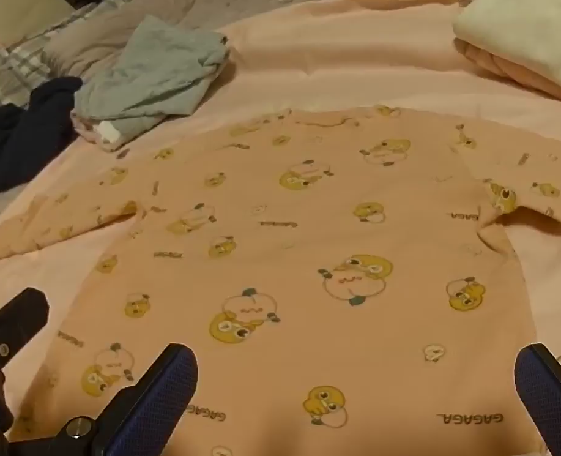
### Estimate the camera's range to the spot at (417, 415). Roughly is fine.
~17 cm

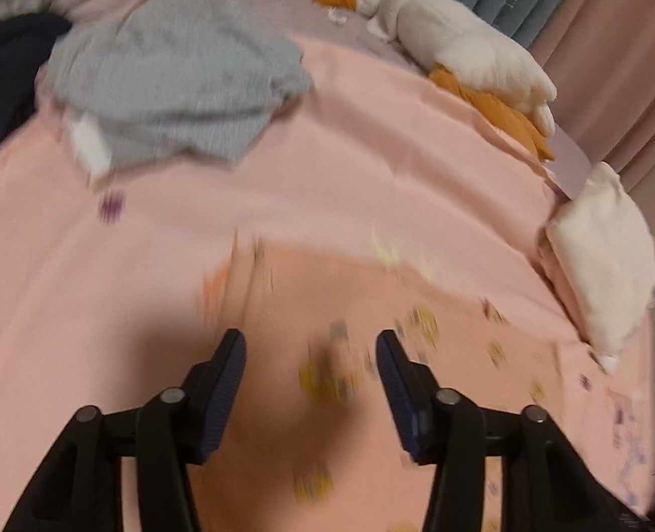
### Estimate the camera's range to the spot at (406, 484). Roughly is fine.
~17 cm

